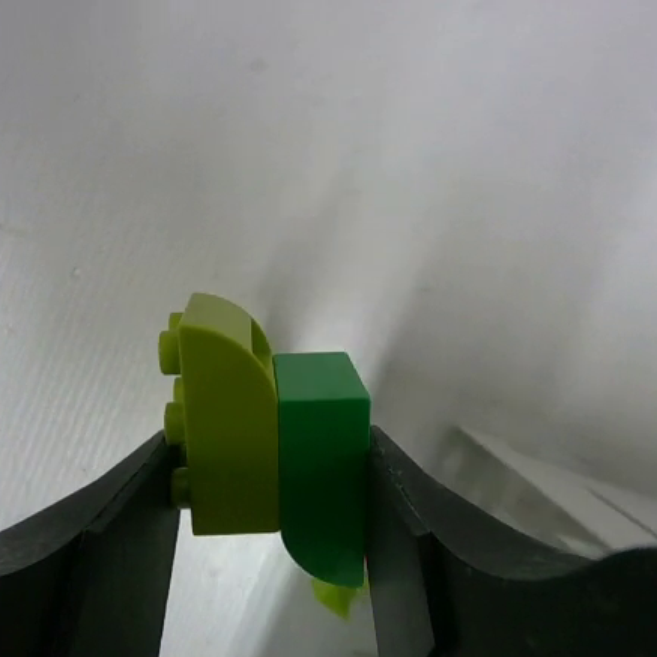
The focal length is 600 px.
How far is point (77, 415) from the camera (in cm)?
19.6
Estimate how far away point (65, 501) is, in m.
0.10
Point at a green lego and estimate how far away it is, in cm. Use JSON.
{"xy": [322, 394], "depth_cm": 12.4}
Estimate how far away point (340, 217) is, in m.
0.20
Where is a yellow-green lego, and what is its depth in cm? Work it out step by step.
Pixel: (221, 412)
Endpoints: (212, 295), (227, 532)
Size in the image = √((227 − 212)² + (532 − 295)²) = 237 px
Real size ≈ 5.2 cm
Depth = focal length × real size / size in the image = 600 × 5.2 / 237 = 13.2 cm
